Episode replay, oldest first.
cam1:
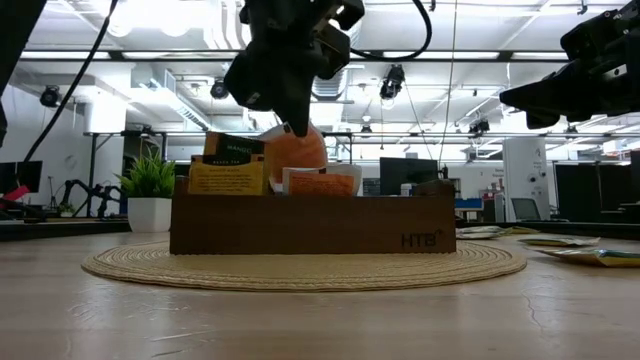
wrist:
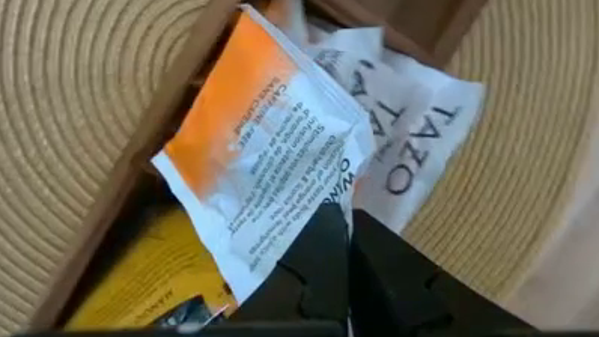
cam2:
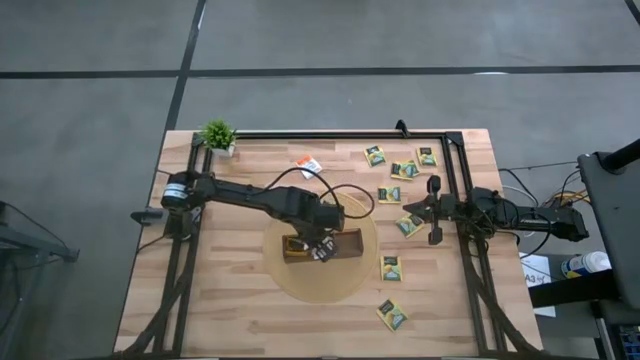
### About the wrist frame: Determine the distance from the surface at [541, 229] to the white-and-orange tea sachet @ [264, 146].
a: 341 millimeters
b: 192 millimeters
b

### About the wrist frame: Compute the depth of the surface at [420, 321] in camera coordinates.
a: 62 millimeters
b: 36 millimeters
a

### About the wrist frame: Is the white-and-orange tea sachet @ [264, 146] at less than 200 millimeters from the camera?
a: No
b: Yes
b

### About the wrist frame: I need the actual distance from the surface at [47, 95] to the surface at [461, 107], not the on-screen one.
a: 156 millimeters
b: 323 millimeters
a

